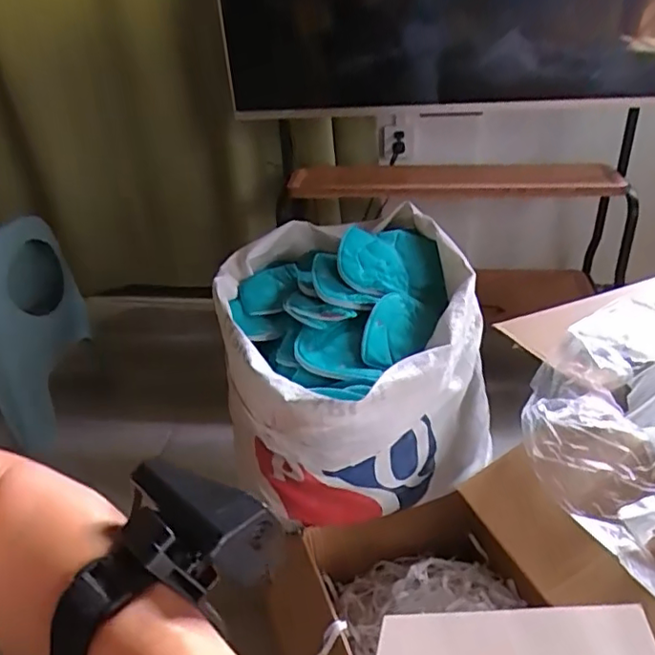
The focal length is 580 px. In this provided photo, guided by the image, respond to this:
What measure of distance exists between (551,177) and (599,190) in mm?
173

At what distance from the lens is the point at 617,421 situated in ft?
2.160

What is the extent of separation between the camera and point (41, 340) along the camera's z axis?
4.259 feet

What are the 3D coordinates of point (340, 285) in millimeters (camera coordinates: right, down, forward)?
(17, -58, 794)

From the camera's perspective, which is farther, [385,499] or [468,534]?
[468,534]

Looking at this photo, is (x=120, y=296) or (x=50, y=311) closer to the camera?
(x=50, y=311)

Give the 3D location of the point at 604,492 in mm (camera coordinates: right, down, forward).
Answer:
(286, 170, 603)

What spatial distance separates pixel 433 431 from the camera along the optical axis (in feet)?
2.428

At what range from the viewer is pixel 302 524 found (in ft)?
2.660

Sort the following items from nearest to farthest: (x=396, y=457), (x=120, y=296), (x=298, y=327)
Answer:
(x=396, y=457) → (x=298, y=327) → (x=120, y=296)

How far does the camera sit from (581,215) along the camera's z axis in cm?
166.3

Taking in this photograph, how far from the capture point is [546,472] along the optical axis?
634mm

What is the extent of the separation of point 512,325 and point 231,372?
42.9 centimetres

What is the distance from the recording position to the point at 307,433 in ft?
2.149

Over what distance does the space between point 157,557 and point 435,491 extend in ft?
2.041

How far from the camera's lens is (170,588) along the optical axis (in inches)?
9.02

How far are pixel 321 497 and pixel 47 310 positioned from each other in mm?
906

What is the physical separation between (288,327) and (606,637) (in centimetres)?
55.5

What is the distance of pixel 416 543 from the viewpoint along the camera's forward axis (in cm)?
88.3

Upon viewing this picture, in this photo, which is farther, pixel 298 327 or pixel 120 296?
pixel 120 296

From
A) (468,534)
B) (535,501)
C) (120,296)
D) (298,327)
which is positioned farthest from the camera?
(120,296)

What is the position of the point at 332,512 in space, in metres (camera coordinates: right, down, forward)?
(0.007, 0.240, 0.760)

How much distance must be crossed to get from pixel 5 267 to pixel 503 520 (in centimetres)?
114.3
